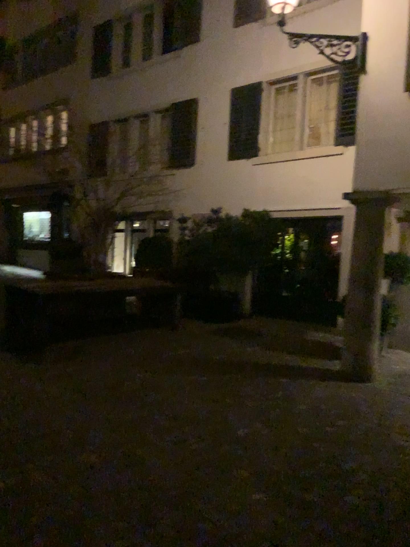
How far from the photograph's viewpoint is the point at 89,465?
293cm

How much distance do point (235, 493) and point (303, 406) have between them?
5.77ft

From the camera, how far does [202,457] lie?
3221 mm

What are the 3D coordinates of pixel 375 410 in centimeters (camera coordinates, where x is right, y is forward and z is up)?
(166, 437, -138)

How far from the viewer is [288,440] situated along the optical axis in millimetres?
3584

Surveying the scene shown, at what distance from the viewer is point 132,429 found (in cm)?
358

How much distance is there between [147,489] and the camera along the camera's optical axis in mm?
2719

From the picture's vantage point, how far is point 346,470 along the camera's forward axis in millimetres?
3141

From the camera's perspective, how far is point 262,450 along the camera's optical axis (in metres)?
3.38

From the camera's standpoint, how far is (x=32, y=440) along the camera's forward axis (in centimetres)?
321

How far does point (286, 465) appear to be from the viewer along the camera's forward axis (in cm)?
316

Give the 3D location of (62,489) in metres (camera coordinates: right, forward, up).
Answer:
(-0.83, 2.63, -1.30)

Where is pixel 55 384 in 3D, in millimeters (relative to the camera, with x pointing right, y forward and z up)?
(-1458, 4422, -1148)

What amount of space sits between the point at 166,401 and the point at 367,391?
2.28 metres
